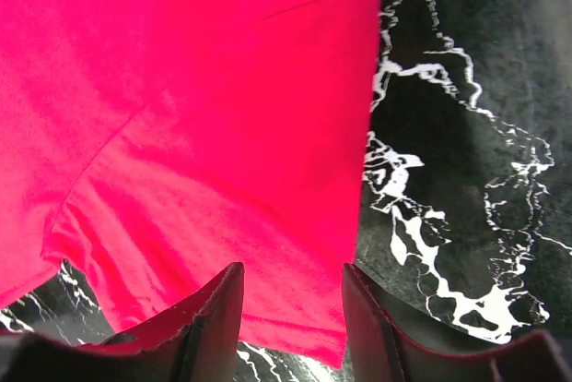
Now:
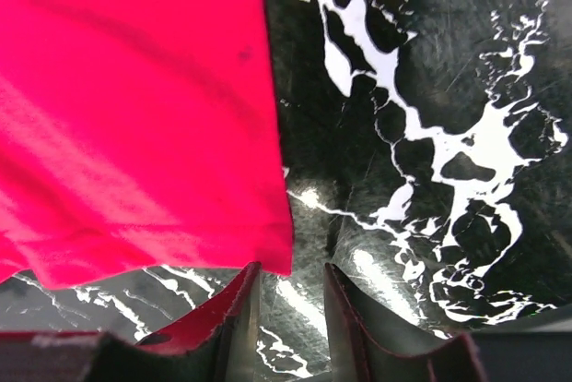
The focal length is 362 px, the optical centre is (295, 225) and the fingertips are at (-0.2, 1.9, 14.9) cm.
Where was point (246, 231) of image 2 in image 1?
[313, 331]
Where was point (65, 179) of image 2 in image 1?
[196, 275]
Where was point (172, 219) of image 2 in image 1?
[262, 314]
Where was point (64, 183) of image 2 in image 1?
[194, 277]
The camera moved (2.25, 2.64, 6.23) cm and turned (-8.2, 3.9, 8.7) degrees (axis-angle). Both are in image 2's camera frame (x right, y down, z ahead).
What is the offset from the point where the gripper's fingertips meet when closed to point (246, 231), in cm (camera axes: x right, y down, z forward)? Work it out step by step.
In image 1: (313, 331)
Lens distortion: small
Without the rotation = (313, 331) rotated by (8.2, -3.9, -8.7) degrees = (300, 275)
Parallax in x = 300 − 246 = 54 px
Pixels from centre = 300 − 295 = 5 px
Depth = (focal length × move right − pixels from centre × move ahead) ÷ parallax = (362 × 2.25 − 5 × 6.23) ÷ 54 = (814.5 − 31.15) ÷ 54 = 783.35 ÷ 54 = 14.5 cm
Right of the camera = (x − centre x) × depth ÷ focal length = (246 − 295) × 14.5 ÷ 362 = -2.0 cm
Down from the camera = (y − centre y) × depth ÷ focal length = (231 − 225) × 14.5 ÷ 362 = 0.2 cm
Offset = (right, down, depth) − fingertips = (-2.0, 0.2, 14.5) − (-0.2, 1.9, 14.9) = (-1.8, -1.7, -0.4) cm
Between the fingers? maybe
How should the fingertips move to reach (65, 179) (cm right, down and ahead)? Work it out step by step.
In image 1: (196, 275)
Lens distortion: small
Without the rotation = (196, 275) rotated by (8.2, -3.9, -8.7) degrees = (175, 240)
Parallax in x = 175 − 65 = 110 px
Pixels from centre = 175 − 295 = -120 px
Depth = (focal length × move right − pixels from centre × move ahead) ÷ parallax = (362 × 2.25 − (-120) × 6.23) ÷ 110 = (814.5 − (-747.6)) ÷ 110 = 1562.1 ÷ 110 = 14.2 cm
Right of the camera = (x − centre x) × depth ÷ focal length = (65 − 295) × 14.2 ÷ 362 = -9.0 cm
Down from the camera = (y − centre y) × depth ÷ focal length = (179 − 225) × 14.2 ÷ 362 = -1.8 cm
Offset = (right, down, depth) − fingertips = (-9.0, -1.8, 14.2) − (-0.2, 1.9, 14.9) = (-8.8, -3.7, -0.7) cm
Between the fingers? no
